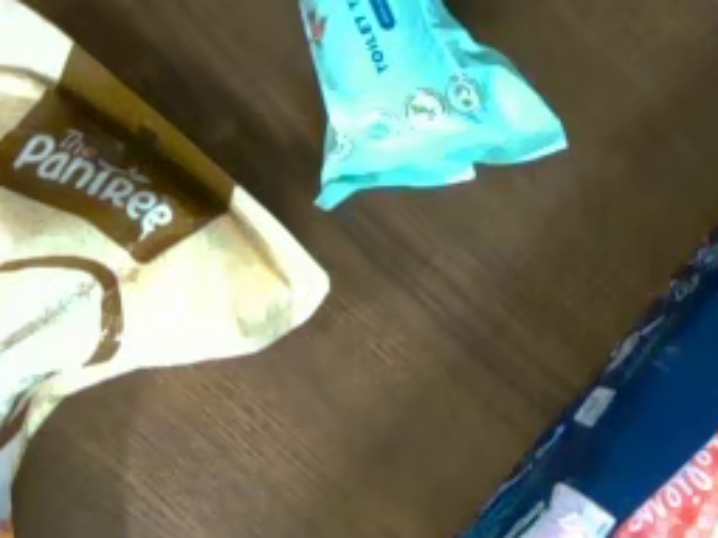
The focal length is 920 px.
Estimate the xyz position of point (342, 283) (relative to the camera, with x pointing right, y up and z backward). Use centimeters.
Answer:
(-0.5, -0.5, -32.3)

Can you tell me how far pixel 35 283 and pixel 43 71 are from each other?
0.07 meters

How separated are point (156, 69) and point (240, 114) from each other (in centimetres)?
3.3

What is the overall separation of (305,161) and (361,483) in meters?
0.11

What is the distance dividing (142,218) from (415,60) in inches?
3.73

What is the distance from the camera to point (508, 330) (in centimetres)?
32.5

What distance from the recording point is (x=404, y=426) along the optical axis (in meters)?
0.32

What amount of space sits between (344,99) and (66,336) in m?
0.11

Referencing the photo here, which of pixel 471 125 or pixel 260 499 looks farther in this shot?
pixel 260 499

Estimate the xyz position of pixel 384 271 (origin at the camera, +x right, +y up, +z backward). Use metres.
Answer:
(0.010, -0.001, -0.324)

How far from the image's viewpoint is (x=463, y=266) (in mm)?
325

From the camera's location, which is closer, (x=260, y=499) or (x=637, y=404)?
(x=637, y=404)

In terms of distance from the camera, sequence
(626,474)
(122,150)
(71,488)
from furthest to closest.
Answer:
(71,488), (122,150), (626,474)

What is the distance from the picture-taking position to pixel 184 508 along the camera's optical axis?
0.32m

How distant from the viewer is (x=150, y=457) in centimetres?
31.8

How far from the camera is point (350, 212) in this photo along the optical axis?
1.063 feet

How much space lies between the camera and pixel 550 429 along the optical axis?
12.53 inches

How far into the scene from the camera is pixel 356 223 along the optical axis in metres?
0.32

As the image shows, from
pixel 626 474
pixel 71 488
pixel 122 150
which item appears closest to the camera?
pixel 626 474

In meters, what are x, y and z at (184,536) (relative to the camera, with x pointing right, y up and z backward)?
(-0.057, -0.089, -0.318)

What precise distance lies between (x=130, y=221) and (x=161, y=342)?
0.130ft

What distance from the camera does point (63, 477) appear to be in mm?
317

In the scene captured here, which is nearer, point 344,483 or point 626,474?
point 626,474
